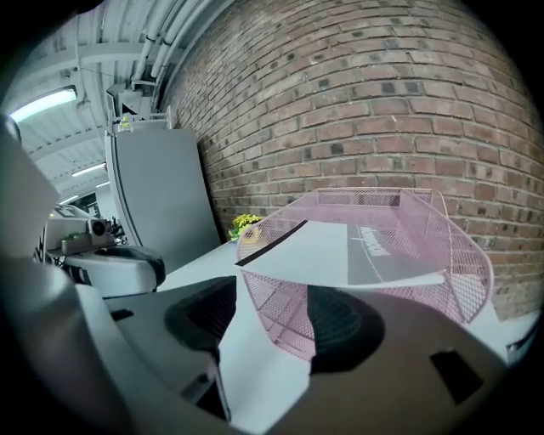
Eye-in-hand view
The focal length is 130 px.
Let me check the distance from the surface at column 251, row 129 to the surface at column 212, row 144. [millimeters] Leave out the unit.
354
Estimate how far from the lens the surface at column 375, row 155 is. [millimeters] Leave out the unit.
297
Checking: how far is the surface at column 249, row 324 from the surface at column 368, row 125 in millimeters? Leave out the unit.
649
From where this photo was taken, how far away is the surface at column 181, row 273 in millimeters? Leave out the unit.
499
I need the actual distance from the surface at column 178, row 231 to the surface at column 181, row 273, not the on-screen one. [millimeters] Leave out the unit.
276
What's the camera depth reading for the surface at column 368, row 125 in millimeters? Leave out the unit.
275
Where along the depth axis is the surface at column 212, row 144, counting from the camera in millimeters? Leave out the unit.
715
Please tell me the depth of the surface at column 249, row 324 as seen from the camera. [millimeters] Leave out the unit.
276
